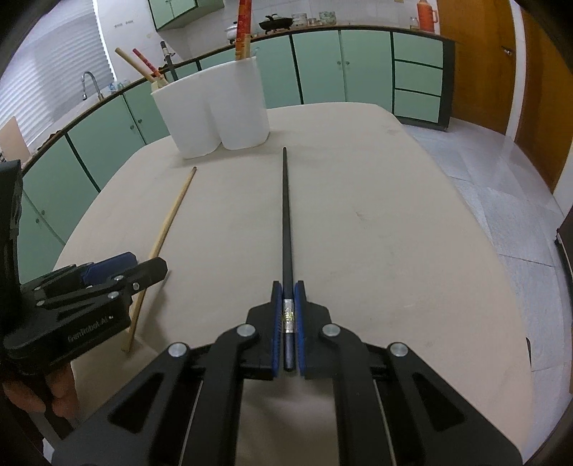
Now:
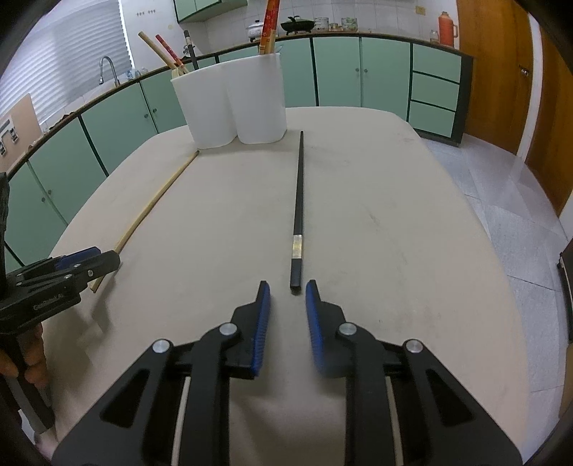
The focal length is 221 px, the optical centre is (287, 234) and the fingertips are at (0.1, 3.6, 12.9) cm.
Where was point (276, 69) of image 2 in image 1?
[253, 73]
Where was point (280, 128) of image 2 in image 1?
[263, 131]
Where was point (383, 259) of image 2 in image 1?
[373, 256]
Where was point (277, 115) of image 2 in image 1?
[258, 119]
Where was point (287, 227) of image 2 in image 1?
[276, 232]
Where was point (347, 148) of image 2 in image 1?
[332, 147]
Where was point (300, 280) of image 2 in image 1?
[292, 281]
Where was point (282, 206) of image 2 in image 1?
[270, 210]
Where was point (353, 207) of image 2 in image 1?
[341, 206]
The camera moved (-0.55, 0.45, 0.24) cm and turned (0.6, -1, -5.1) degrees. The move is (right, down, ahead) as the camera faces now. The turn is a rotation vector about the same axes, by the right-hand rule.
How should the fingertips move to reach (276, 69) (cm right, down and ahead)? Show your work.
Match in image 1: (253, 73)
Lens distortion: too large to triangulate
Depth ≈ 21.4 cm
Right of the camera ≈ -1.4 cm
Down from the camera ≈ -20.2 cm
Offset = (right, down, depth) - fingertips = (-1.4, -20.2, 21.4) - (0.1, 3.6, 12.9) = (-1.5, -23.8, 8.5) cm
Would the fingertips close on that exact spot? no
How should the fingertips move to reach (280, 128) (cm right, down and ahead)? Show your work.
Match in image 1: (263, 131)
Lens distortion: small
With the camera's turn undone = (263, 131) rotated by (-0.6, 1, 5.1) degrees = (276, 132)
Shift in x = 276 - 280 = -4 px, too small to triangulate
Depth ≈ 27.4 cm
Right of the camera ≈ -1.0 cm
Down from the camera ≈ -14.3 cm
Offset = (right, down, depth) - fingertips = (-1.0, -14.3, 27.4) - (0.1, 3.6, 12.9) = (-1.1, -17.9, 14.5) cm
Would the fingertips close on that exact spot? no
